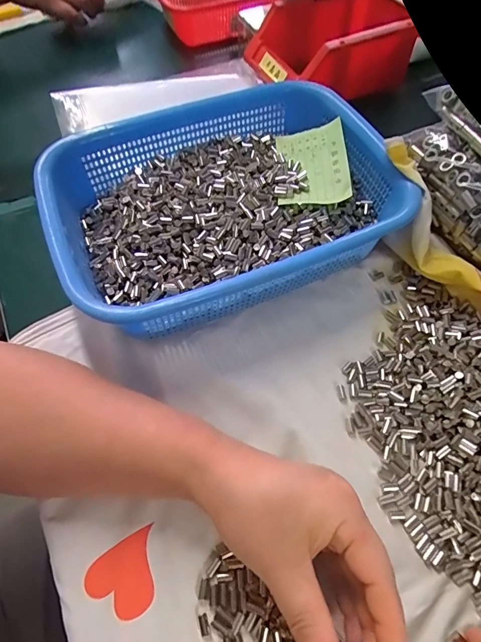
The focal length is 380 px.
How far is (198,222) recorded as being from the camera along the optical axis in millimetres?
330

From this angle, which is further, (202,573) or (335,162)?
(335,162)

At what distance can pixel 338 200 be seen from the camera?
1.099 ft

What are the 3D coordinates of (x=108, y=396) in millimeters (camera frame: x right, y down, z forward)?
(-83, 47, 241)

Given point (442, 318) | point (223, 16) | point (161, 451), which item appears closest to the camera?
point (161, 451)

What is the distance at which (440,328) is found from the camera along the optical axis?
0.32 metres

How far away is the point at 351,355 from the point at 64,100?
1.324 ft

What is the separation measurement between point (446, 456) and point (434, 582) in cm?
7.7

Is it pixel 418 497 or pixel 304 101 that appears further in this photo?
pixel 304 101

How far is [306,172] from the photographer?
359mm

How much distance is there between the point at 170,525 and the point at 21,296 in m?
0.24

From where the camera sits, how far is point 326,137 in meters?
0.36

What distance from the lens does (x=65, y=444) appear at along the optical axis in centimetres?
22.4

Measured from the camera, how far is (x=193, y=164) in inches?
14.49

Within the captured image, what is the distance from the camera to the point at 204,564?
24.2cm

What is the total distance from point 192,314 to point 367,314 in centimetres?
15.0

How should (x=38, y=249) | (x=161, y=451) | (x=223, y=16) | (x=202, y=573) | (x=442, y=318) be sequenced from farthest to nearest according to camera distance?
(x=223, y=16) > (x=38, y=249) > (x=442, y=318) > (x=202, y=573) > (x=161, y=451)

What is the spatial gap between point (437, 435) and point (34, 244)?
14.95 inches

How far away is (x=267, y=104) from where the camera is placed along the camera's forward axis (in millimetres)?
381

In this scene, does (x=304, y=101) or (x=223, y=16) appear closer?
(x=304, y=101)

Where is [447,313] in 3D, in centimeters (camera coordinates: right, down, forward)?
(17.3, -0.6, 32.2)

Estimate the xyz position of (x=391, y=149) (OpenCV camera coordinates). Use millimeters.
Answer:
(122, -138, 309)

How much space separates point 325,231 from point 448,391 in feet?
0.52
